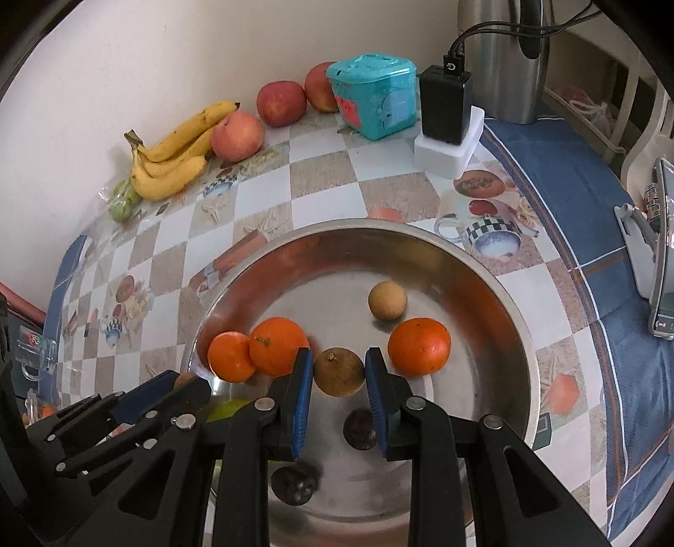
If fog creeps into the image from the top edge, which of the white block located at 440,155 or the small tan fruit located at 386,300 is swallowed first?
the white block
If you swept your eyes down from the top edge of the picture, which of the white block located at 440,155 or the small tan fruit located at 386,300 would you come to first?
the white block
